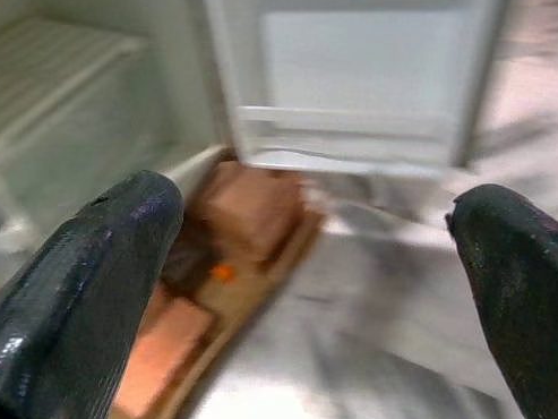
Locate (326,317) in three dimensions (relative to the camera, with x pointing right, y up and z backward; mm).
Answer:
(93, -212, -918)

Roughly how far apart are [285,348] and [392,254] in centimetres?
30.6

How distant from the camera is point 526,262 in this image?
0.077 meters

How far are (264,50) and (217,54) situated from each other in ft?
0.290

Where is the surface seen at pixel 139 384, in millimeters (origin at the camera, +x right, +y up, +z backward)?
(-240, -299, -799)

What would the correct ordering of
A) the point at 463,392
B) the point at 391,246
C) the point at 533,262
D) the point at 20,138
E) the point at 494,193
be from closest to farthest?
1. the point at 533,262
2. the point at 494,193
3. the point at 20,138
4. the point at 463,392
5. the point at 391,246

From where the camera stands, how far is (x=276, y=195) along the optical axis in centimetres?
87.3

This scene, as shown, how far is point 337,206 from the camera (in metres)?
1.099

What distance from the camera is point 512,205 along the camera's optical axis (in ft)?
0.291

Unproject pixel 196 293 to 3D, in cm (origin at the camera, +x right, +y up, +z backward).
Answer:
(-16.5, -16.6, -91.5)

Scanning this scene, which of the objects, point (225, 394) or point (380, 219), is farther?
point (380, 219)

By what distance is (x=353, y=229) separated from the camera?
1050 millimetres

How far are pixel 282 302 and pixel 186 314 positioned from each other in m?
0.195

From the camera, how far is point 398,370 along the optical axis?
2.766 feet

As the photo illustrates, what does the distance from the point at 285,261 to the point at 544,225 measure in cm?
88.2

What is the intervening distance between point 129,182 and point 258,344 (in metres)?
0.839

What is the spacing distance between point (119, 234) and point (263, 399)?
827mm

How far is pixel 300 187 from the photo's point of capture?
915mm

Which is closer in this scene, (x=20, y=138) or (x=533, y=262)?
(x=533, y=262)

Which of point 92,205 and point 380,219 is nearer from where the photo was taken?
point 92,205

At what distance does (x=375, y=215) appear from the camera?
3.518ft

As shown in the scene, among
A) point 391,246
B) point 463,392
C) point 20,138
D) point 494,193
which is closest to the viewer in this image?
point 494,193

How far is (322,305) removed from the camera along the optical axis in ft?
3.063
